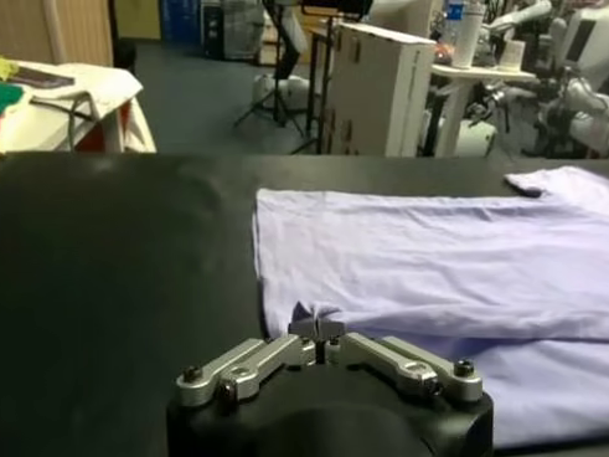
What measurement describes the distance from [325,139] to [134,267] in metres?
1.770

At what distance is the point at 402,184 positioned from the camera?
0.502 m

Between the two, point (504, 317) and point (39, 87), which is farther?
point (39, 87)

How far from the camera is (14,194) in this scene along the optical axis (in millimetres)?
408

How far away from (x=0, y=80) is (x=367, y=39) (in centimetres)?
115.5

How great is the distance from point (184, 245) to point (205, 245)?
0.72 inches

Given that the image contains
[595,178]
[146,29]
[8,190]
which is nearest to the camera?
[8,190]

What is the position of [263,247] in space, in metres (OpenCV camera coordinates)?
(-0.036, 0.017, 0.359)

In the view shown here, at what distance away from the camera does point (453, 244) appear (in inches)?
15.46

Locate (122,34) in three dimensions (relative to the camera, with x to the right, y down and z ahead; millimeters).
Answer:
(-3027, -3218, 6686)

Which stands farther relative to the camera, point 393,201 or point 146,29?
point 146,29

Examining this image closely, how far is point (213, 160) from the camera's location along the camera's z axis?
51.6 centimetres

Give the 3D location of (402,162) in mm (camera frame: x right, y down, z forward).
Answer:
(136, -92, 567)

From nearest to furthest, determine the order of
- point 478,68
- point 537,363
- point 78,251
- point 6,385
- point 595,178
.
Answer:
point 6,385 → point 537,363 → point 78,251 → point 595,178 → point 478,68

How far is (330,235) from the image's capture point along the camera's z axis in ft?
1.267

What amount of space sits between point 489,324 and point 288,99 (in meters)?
3.516

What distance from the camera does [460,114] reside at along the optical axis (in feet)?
4.978

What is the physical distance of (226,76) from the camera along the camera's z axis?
469.6cm

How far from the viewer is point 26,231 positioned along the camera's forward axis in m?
0.354

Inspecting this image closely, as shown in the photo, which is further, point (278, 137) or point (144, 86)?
point (144, 86)

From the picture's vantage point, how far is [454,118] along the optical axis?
1.525 meters

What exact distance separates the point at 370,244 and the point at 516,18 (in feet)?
8.644

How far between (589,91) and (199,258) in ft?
5.778
